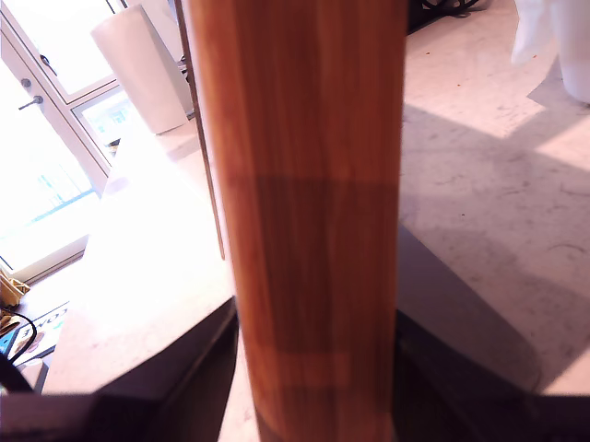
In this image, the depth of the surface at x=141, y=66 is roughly 0.781 metres.
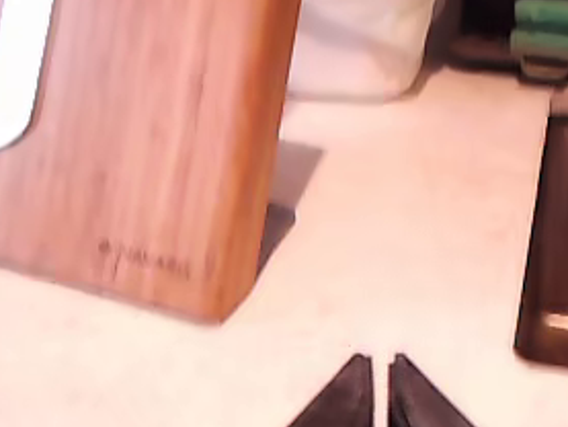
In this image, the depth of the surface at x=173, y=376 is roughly 0.369 metres.
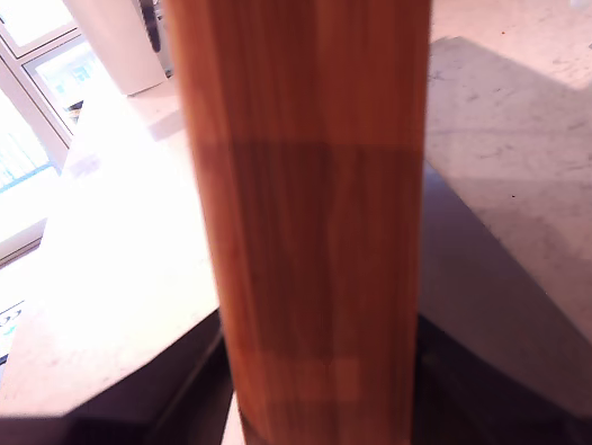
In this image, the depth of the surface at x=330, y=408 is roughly 0.092 metres.
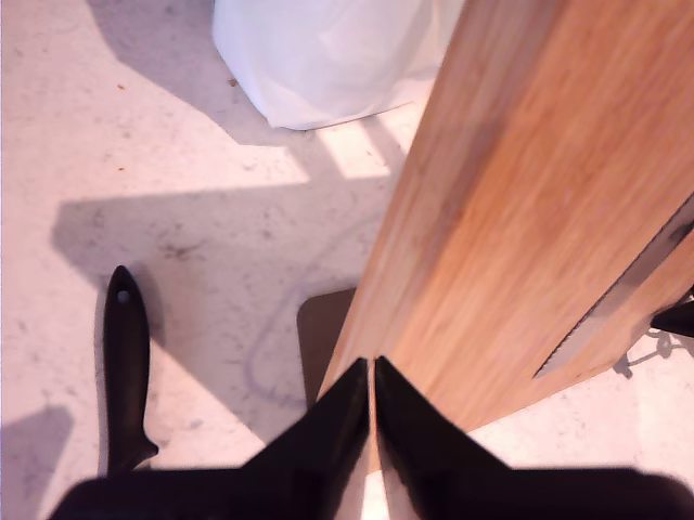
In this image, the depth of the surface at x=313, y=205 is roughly 0.380 metres.
